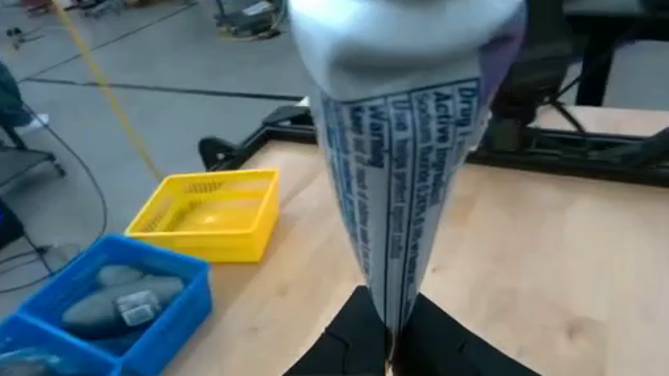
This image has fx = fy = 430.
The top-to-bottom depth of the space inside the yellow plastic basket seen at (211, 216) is 5.3 centimeters.
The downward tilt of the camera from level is 35 degrees.
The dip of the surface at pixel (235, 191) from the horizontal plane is 70 degrees.
